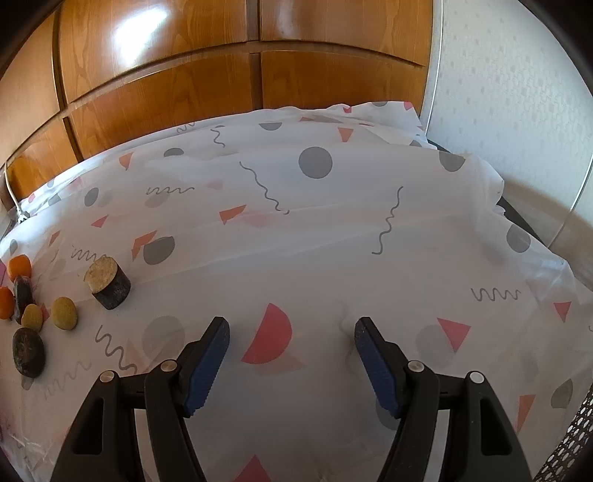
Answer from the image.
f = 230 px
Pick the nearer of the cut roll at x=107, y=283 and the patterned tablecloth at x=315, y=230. the cut roll
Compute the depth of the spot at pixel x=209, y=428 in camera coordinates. 8.3 cm
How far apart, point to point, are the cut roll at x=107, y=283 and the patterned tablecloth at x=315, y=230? 15.8 cm
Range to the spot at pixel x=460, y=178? 16.6 cm
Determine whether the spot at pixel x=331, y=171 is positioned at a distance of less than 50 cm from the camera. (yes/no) yes
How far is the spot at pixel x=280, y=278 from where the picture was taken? 14.5 cm
